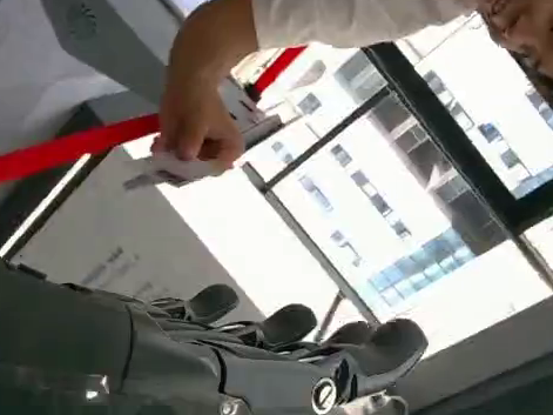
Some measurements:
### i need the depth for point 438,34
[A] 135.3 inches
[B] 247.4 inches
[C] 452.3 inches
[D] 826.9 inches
A

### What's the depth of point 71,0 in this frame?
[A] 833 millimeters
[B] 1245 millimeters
B

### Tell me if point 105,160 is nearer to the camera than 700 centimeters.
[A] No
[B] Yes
B

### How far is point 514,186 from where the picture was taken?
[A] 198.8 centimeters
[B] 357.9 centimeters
B

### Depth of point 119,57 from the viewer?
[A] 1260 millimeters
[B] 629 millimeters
A

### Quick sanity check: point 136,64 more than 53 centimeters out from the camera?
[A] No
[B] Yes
B

